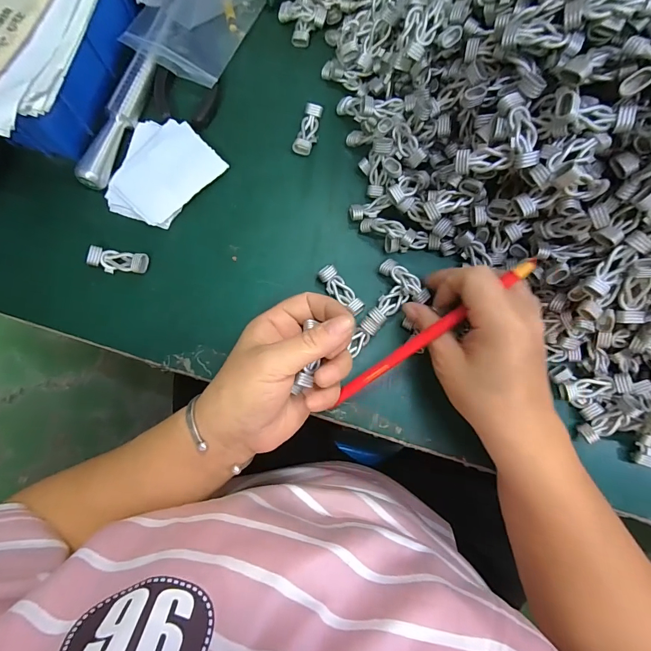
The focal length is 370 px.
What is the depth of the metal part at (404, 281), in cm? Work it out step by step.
Endpoints: (382, 262), (428, 300)
Real size ≈ 4.8 cm
Size in pixels = √((428 - 382)² + (300 - 262)²) = 60 px
Depth = focal length · real size / size in pixels = 370 · 4.8 / 60 = 29.6 cm
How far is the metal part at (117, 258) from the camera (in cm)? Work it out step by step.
Endpoints: (86, 257), (148, 266)
Real size ≈ 4.9 cm
Size in pixels = √((148 - 86)² + (266 - 257)²) = 63 px
Depth = focal length · real size / size in pixels = 370 · 4.9 / 63 = 28.8 cm
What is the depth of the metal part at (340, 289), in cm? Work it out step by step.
Endpoints: (321, 268), (358, 314)
Real size ≈ 4.7 cm
Size in pixels = √((358 - 321)² + (314 - 268)²) = 59 px
Depth = focal length · real size / size in pixels = 370 · 4.7 / 59 = 29.5 cm
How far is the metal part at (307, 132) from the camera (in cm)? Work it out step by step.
Endpoints: (317, 104), (300, 155)
Real size ≈ 4.6 cm
Size in pixels = √((317 - 300)² + (155 - 104)²) = 54 px
Depth = focal length · real size / size in pixels = 370 · 4.6 / 54 = 31.5 cm
